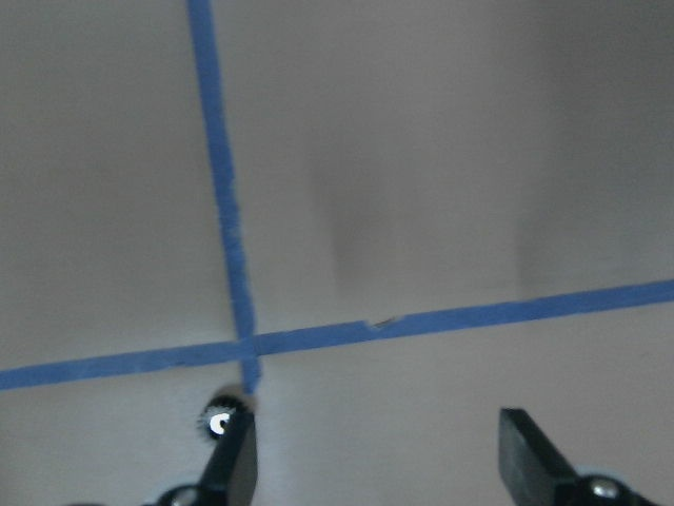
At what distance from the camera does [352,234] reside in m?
0.216

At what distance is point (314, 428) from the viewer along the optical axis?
229 mm

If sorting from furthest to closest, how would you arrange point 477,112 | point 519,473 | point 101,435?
point 101,435 → point 477,112 → point 519,473

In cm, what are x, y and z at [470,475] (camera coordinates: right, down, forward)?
(6.2, 10.5, 23.1)

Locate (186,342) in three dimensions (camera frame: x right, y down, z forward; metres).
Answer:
(-0.070, 0.041, 0.224)

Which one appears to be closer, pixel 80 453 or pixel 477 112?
pixel 477 112

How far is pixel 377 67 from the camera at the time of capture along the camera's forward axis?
0.205 metres

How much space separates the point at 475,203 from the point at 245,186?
3.94 inches

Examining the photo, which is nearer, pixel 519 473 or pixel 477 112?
pixel 519 473

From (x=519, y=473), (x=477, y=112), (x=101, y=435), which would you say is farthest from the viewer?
(x=101, y=435)

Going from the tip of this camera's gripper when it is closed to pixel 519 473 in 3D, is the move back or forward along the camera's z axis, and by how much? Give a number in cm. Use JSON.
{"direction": "back", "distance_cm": 2.8}

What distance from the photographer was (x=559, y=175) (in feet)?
0.690

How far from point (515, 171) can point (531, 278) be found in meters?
0.048

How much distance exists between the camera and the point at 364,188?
21.3cm

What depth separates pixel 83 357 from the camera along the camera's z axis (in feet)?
0.743

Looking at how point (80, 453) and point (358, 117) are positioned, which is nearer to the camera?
point (358, 117)

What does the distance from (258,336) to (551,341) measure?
0.132m

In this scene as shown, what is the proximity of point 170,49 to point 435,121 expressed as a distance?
0.381 feet

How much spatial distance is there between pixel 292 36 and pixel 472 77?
7.7 centimetres

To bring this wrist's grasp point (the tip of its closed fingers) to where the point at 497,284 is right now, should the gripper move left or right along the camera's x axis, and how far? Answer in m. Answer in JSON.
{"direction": "right", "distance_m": 0.059}

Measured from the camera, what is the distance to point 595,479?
10.7 centimetres

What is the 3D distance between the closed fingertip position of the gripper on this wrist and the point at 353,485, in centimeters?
9.0

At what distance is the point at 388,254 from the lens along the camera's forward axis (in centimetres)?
21.7

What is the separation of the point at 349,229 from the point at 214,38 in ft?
0.322

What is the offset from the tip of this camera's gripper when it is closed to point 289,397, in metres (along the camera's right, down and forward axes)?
(-0.035, 0.010, 0.067)

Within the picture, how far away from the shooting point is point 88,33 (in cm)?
20.6

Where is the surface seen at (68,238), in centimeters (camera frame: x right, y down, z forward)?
(-12.1, -0.6, 21.9)
